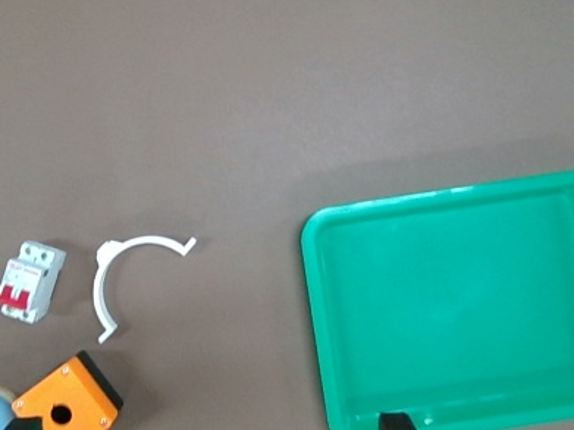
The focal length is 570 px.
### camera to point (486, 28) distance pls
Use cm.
Approx. 64.1 cm.

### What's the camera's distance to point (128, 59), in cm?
Approx. 61.7 cm.

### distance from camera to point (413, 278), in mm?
Approx. 638 mm.

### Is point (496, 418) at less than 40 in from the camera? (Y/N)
Y.

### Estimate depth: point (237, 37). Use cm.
Approx. 62.4 cm.

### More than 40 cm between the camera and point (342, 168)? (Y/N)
Y.

